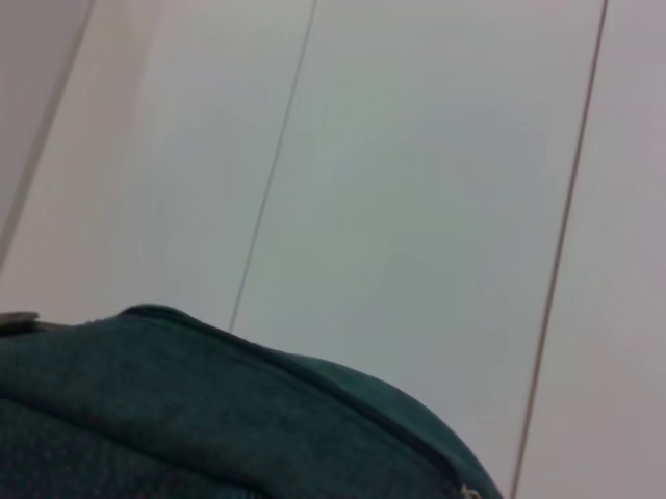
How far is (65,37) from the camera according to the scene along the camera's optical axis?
126.4 centimetres

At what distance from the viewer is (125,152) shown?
1.00 m

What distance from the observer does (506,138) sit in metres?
0.57

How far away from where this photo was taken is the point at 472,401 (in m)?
0.53

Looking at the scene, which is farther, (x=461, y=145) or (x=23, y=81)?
(x=23, y=81)

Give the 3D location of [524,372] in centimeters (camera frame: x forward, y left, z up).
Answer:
(50.6, -14.8, -9.7)

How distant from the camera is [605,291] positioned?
1.590 feet

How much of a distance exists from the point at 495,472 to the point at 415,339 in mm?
131

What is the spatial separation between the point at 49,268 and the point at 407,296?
0.74m

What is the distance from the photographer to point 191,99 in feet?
2.99

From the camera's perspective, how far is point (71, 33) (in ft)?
4.16

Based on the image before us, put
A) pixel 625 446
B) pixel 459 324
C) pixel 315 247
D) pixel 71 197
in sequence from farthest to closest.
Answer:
pixel 71 197 > pixel 315 247 > pixel 459 324 > pixel 625 446

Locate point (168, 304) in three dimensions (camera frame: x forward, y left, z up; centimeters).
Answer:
(82.3, 22.4, -6.8)

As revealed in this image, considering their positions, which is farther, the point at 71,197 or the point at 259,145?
the point at 71,197

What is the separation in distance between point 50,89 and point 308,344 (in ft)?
3.00

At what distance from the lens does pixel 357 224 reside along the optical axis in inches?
25.63

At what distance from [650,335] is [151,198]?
690mm

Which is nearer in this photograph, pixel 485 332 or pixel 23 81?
pixel 485 332

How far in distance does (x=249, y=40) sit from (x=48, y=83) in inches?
23.86

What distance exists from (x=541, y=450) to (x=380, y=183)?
0.30 metres

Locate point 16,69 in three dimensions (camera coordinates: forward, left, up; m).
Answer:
(1.218, 0.620, 0.350)

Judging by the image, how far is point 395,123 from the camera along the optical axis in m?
0.65

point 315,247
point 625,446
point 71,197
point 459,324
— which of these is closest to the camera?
point 625,446
